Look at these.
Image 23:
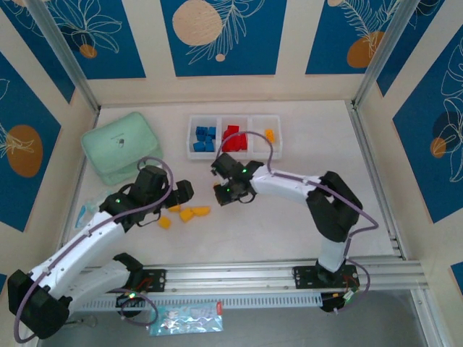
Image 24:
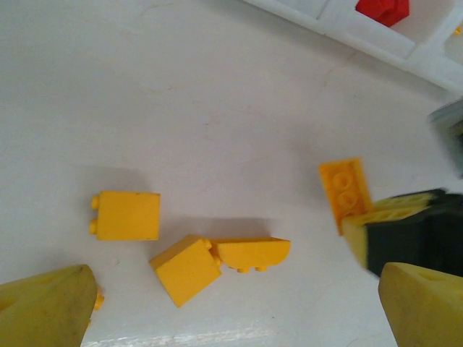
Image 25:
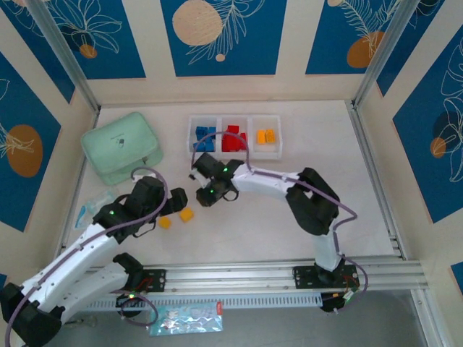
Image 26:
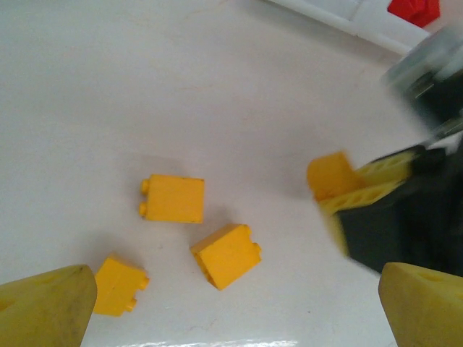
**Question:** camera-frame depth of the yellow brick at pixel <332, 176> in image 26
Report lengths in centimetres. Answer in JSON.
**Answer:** {"estimate_cm": 19.9}

